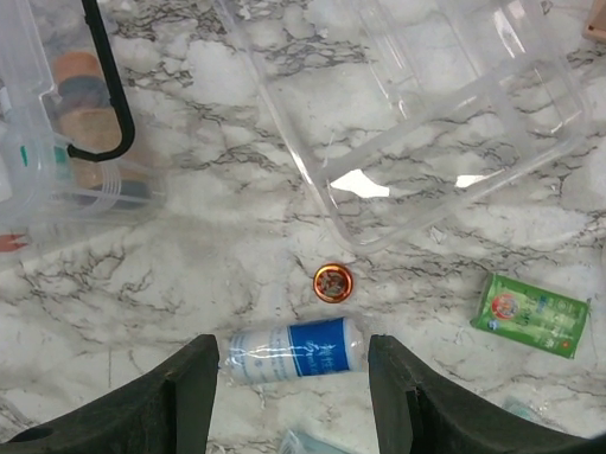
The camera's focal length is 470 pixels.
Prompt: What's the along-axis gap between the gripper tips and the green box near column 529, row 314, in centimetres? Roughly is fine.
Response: Approximately 7 cm

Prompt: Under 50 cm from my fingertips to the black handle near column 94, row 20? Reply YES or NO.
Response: YES

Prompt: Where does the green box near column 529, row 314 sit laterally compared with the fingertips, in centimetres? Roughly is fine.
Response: 13 cm right

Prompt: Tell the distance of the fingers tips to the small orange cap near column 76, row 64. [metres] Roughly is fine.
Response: Approximately 0.26 m

